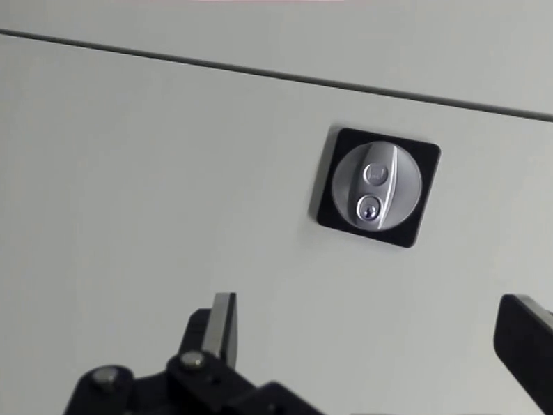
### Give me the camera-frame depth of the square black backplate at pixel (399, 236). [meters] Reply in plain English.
Depth: 0.397 metres.

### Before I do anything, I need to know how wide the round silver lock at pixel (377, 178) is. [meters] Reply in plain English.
It's about 0.075 metres across.

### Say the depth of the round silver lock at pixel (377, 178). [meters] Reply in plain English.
Around 0.391 metres.

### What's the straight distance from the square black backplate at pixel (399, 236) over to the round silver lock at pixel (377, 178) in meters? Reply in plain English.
~0.051 metres

